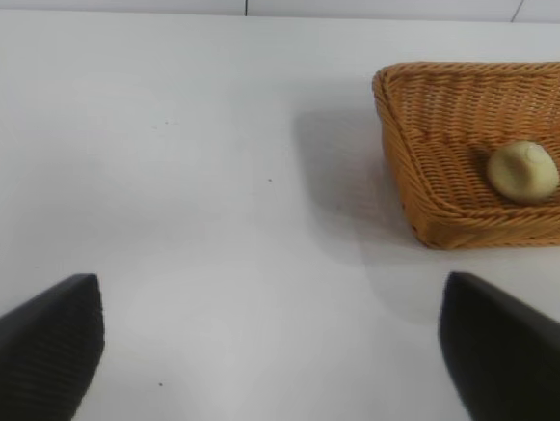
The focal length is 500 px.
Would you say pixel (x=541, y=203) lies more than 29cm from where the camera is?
Yep.
